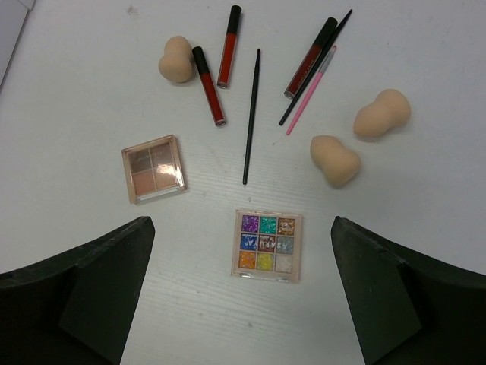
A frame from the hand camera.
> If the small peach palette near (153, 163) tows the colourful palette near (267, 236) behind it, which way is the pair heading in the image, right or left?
left
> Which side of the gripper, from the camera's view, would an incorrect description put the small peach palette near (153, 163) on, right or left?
right
